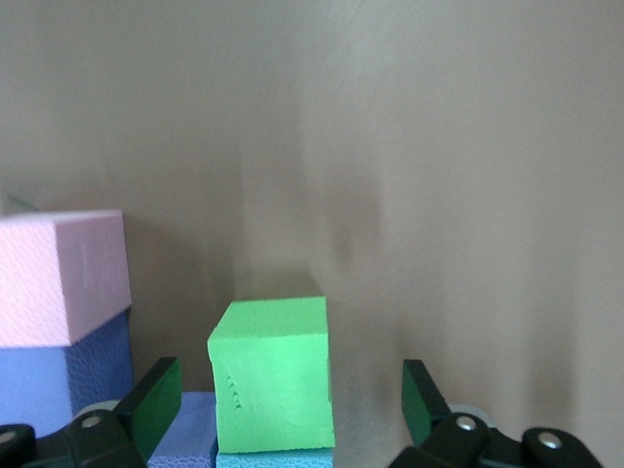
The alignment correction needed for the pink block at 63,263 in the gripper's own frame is 0.109 metres left and 0.049 metres up.
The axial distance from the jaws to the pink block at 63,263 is 0.018 metres.
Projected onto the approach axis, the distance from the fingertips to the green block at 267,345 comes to 0.014 metres.
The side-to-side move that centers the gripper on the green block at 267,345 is 0.012 metres left.
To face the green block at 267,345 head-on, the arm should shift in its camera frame up.
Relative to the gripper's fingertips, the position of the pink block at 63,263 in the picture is higher.
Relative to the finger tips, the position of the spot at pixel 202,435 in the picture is lower.
